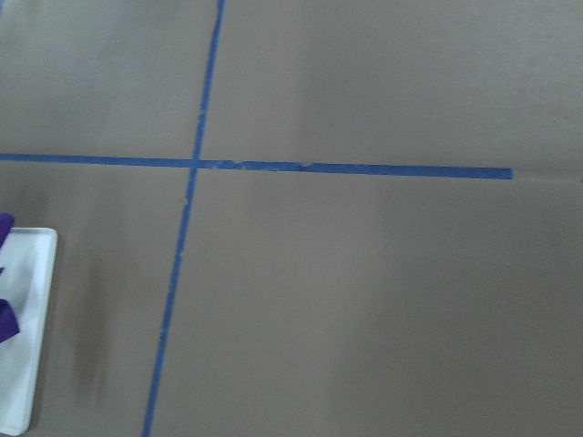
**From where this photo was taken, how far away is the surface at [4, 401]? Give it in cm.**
50.7 centimetres

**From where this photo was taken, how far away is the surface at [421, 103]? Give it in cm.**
40.6 centimetres

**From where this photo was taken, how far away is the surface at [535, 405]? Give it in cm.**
33.3 centimetres

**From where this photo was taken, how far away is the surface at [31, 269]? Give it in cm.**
53.1 centimetres

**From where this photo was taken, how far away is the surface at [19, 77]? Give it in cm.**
60.7 centimetres

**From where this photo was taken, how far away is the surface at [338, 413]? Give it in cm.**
38.2 centimetres

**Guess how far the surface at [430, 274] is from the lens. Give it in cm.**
37.7 centimetres

